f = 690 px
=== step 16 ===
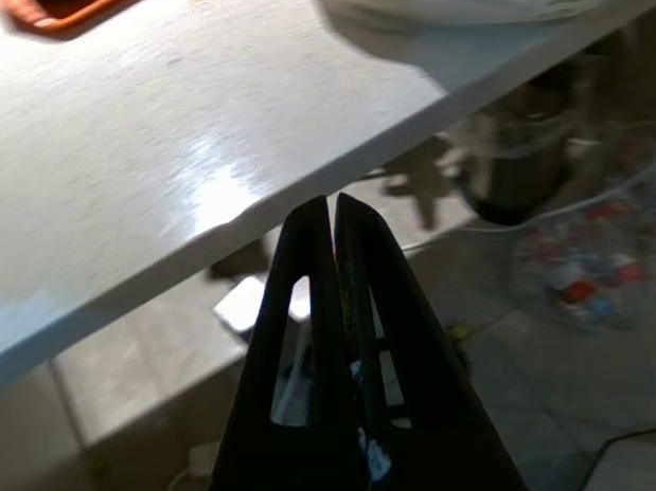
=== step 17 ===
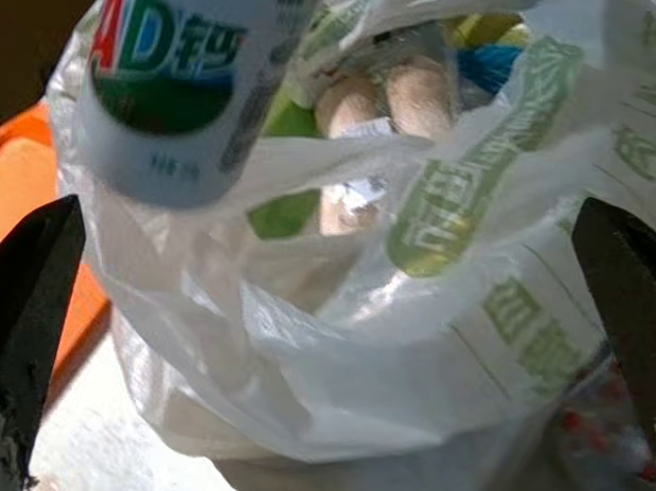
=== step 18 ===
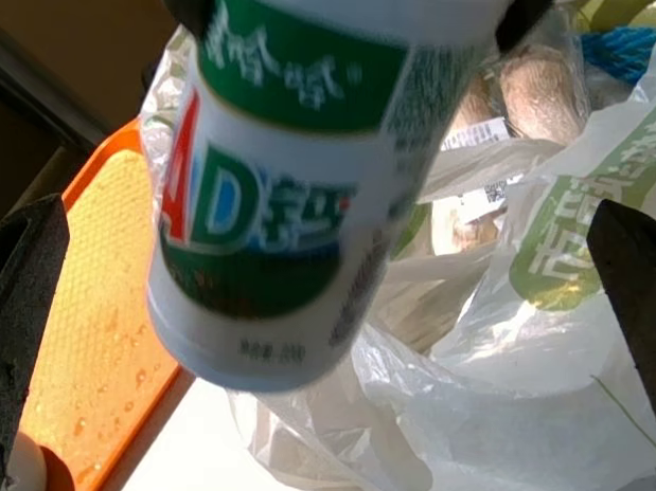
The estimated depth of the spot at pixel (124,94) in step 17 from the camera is 0.5ft.
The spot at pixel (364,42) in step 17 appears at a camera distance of 1.6ft.
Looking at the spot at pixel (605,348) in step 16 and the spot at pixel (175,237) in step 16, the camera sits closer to the spot at pixel (175,237) in step 16.
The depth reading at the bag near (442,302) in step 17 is 1.0ft.
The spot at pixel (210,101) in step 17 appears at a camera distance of 0.5ft.
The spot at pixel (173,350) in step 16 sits 4.6ft from the camera.
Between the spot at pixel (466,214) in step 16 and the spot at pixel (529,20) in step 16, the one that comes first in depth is the spot at pixel (529,20) in step 16.
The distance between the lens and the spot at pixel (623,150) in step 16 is 4.6ft.
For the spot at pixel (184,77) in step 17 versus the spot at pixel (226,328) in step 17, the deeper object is the spot at pixel (226,328) in step 17.
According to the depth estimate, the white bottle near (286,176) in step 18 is 0.4ft from the camera.
